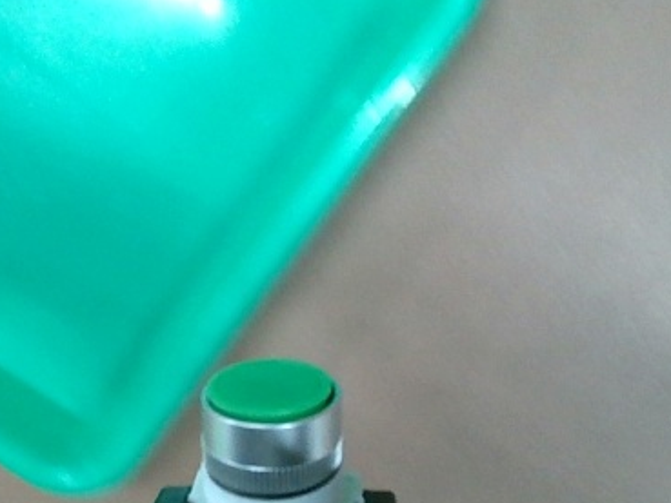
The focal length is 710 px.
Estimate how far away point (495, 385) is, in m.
0.280
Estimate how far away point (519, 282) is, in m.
0.268
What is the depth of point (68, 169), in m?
0.257
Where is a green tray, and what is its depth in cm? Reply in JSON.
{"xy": [57, 97], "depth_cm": 25.0}
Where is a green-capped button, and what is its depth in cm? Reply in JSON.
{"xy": [268, 391], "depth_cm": 13.9}
